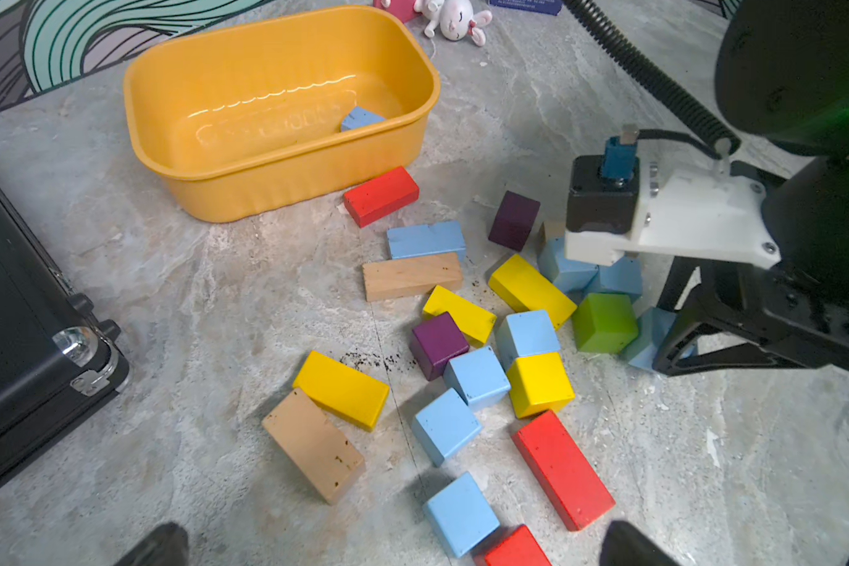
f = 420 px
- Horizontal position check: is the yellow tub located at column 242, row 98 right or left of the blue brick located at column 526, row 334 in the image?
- Left
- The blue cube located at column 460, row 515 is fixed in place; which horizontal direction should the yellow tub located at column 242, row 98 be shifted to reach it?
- Right
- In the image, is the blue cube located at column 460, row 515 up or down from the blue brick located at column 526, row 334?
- Down
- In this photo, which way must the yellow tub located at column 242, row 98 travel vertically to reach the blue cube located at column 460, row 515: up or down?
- Down
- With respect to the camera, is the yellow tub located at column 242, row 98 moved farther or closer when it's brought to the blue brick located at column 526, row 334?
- Closer
